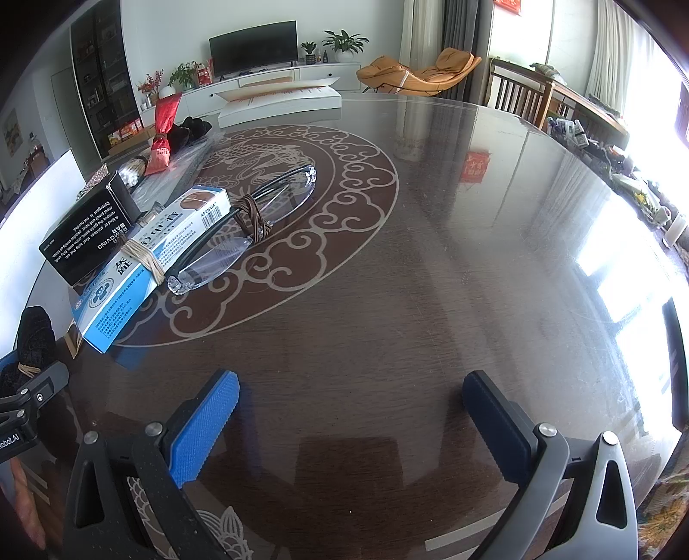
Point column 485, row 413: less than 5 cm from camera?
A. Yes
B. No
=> B
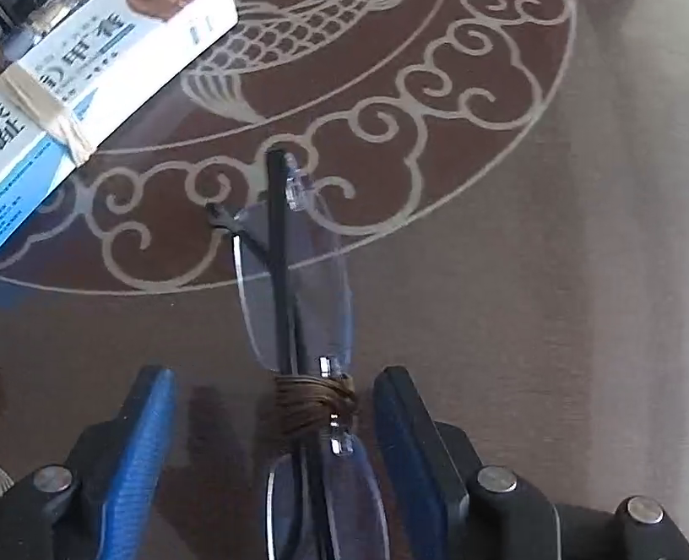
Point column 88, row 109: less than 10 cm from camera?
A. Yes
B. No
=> B
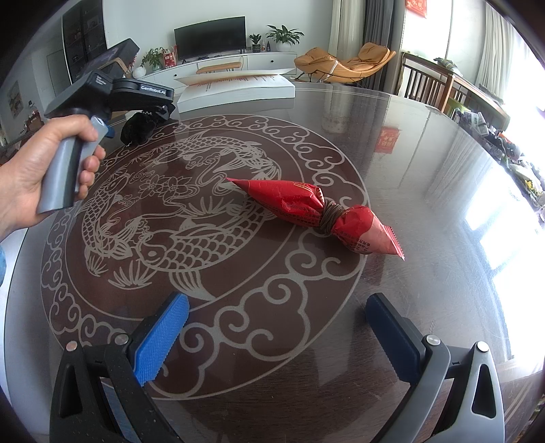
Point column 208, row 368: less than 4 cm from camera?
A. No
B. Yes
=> A
